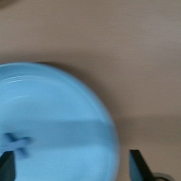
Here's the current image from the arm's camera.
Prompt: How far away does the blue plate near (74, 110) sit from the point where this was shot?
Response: 22.8 cm

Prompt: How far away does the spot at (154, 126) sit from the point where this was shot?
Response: 23.6 cm

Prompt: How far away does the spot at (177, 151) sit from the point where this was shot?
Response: 24.0 cm

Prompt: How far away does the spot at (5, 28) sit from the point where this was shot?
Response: 22.5 cm

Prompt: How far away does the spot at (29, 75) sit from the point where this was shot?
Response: 21.8 cm

